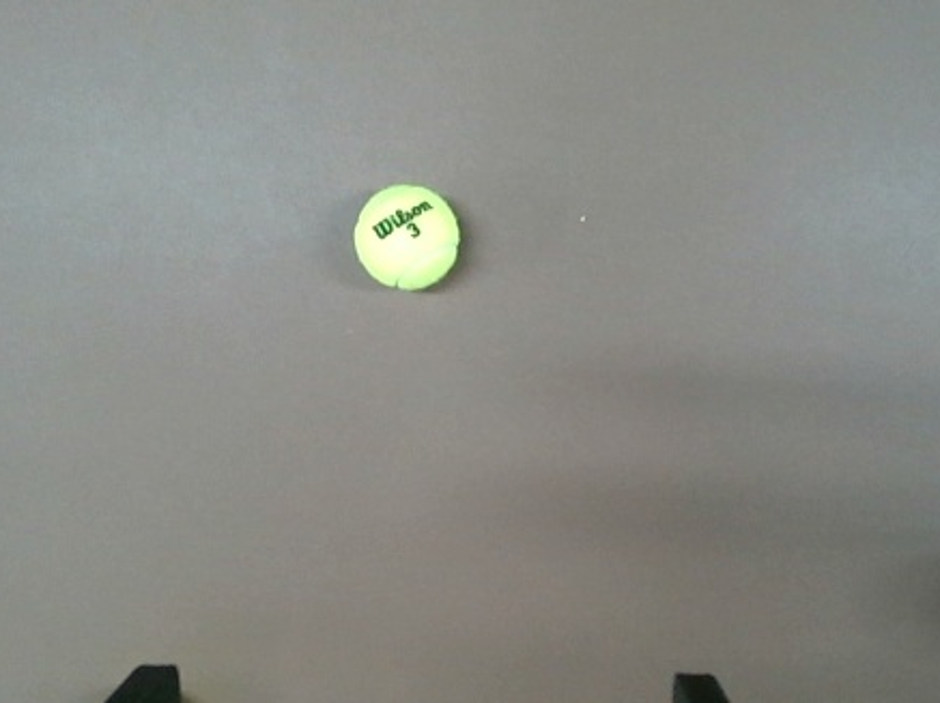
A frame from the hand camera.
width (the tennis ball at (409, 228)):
0.07 m.
